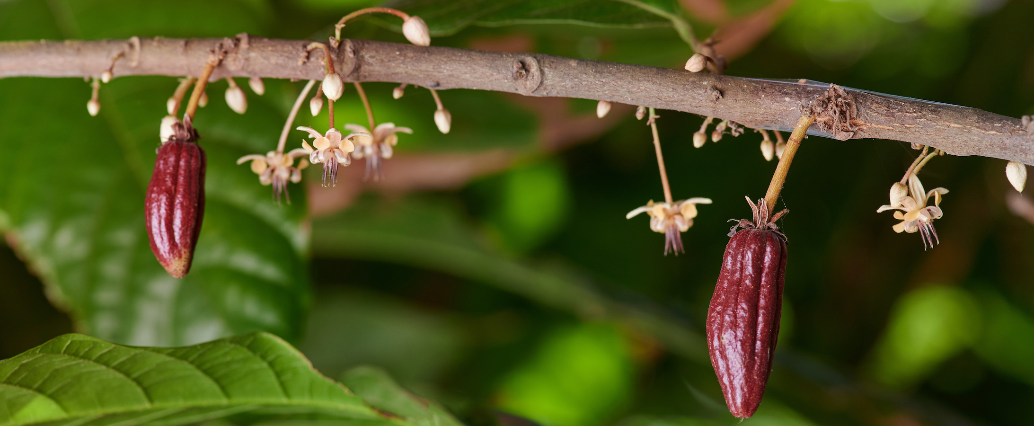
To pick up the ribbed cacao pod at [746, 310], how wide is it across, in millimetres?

11 mm

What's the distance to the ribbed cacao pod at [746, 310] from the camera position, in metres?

0.134 m

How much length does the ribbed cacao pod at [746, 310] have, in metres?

0.036 m

